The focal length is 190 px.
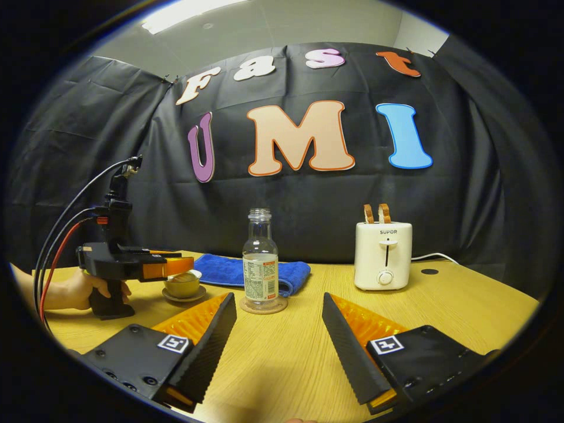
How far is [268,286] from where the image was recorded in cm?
30.3

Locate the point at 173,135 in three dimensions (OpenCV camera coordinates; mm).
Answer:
(-598, -477, 817)

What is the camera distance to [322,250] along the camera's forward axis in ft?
2.082

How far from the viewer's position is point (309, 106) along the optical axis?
600 mm

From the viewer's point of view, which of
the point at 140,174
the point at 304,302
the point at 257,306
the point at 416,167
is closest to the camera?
the point at 257,306

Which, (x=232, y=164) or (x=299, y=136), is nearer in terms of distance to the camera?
(x=299, y=136)

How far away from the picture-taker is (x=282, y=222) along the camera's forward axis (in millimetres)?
658

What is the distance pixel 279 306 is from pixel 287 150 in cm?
54.5

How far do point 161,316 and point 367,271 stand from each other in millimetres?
431

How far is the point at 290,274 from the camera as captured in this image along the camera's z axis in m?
0.425

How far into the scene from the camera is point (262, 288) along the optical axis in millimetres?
300

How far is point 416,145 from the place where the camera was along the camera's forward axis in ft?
1.577

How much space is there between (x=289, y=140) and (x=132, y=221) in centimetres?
93.0

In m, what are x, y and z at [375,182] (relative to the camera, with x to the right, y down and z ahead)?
(0.304, -0.109, 0.545)

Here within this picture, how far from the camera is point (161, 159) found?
0.830 m

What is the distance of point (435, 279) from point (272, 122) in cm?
78.2

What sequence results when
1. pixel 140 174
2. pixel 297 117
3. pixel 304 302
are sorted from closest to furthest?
pixel 304 302 < pixel 297 117 < pixel 140 174

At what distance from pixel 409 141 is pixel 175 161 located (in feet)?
3.382

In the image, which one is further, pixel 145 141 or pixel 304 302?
pixel 145 141

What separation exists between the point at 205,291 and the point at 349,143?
641 millimetres

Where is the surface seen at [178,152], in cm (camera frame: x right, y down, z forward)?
(-52.9, -34.4, 80.2)

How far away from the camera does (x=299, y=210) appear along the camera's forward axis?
633 millimetres

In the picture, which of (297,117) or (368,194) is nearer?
(368,194)
